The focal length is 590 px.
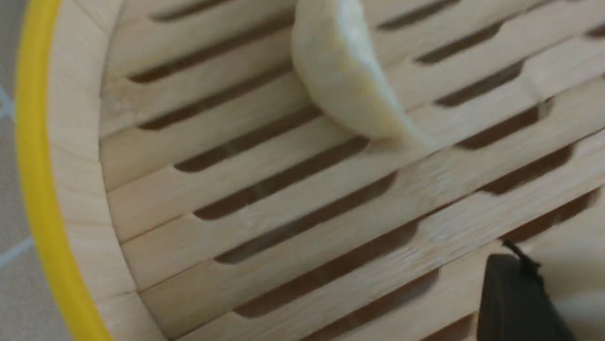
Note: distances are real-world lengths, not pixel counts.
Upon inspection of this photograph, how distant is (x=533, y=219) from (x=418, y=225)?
1.22 inches

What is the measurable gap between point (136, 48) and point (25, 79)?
0.151 ft

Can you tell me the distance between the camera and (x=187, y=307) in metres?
0.152

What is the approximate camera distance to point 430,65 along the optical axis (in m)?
0.164

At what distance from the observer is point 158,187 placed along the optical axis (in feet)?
0.516

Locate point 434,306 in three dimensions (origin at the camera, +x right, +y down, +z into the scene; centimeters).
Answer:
(3.4, 3.5, 15.2)

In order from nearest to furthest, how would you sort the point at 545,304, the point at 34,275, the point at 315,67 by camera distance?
the point at 545,304, the point at 315,67, the point at 34,275

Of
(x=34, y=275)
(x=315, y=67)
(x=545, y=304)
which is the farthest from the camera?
(x=34, y=275)

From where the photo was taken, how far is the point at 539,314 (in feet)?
0.289

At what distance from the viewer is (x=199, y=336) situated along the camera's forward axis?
0.494ft

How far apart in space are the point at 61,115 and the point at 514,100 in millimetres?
115

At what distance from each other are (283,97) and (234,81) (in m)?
0.014

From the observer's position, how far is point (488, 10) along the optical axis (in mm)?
168

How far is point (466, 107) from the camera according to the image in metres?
0.162

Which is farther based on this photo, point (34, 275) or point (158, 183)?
point (34, 275)

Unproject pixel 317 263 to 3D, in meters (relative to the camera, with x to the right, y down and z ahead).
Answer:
(0.004, 0.024, 0.153)

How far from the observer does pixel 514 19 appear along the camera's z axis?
167mm

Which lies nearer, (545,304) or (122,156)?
(545,304)

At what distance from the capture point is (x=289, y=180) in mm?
158

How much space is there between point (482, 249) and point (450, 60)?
0.175 feet

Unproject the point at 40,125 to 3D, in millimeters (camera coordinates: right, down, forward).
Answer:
(-51, -9, 119)

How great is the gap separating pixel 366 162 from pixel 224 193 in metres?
0.038

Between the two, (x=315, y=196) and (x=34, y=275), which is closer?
(x=315, y=196)
